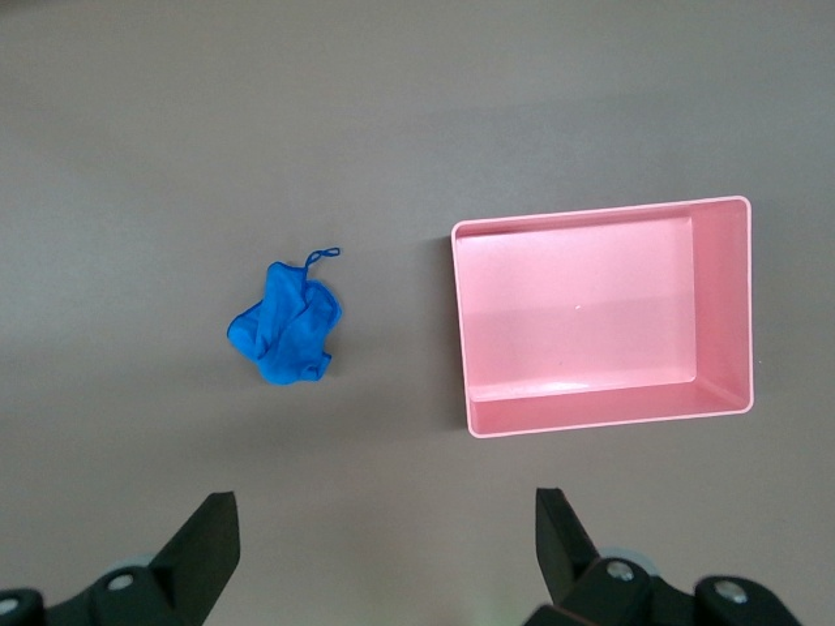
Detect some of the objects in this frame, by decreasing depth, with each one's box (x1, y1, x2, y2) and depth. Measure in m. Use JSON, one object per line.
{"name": "pink plastic bin", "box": [451, 197, 753, 437], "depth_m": 0.641}
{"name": "blue cloth", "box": [227, 248, 342, 385], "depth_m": 0.623}

